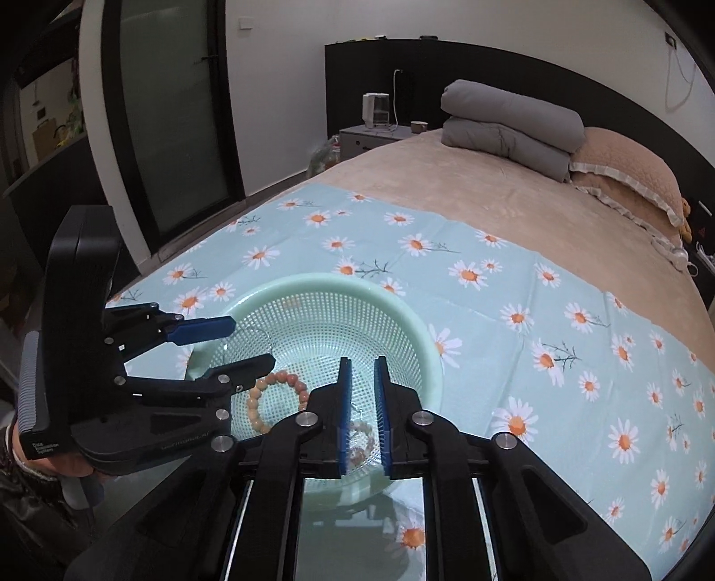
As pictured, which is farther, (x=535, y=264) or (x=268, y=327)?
(x=535, y=264)

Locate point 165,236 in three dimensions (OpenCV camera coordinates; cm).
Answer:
(-109.2, -34.7, 125.7)

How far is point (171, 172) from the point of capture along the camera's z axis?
1.118m

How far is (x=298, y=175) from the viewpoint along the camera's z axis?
1915mm

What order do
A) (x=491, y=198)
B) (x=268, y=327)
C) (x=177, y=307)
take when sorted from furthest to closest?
(x=491, y=198), (x=177, y=307), (x=268, y=327)

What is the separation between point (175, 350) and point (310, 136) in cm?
199.2

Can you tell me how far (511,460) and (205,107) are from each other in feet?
5.646

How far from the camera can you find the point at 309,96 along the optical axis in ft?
5.203

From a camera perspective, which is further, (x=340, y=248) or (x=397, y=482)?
(x=340, y=248)

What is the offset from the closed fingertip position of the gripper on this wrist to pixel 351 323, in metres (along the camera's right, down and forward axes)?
(-0.007, -0.009, 0.162)

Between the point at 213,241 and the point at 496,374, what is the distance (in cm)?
52.3

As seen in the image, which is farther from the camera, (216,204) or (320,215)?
(216,204)

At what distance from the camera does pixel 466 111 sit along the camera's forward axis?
3.013ft

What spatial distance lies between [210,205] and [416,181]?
51.82 inches

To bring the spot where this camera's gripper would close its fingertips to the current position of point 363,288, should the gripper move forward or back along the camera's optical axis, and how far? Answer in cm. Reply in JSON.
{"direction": "forward", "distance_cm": 13.1}

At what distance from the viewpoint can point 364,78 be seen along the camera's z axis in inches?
56.86

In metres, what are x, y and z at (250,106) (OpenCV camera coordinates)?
(-0.653, -1.164, 1.283)

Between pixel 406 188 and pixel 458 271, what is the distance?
1.113 ft

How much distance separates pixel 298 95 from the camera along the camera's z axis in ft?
4.968

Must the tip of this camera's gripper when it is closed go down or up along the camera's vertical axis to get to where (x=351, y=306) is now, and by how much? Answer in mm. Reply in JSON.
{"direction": "up", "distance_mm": 27}

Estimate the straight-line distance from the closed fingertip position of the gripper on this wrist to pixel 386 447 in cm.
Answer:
5.8

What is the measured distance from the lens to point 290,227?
49.9cm

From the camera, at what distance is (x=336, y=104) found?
170.1cm

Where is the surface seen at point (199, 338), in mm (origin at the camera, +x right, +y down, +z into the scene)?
(-120, 32, 183)

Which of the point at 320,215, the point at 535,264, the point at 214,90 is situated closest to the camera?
the point at 535,264

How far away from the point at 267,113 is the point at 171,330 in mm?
1790

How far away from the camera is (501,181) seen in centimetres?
73.9
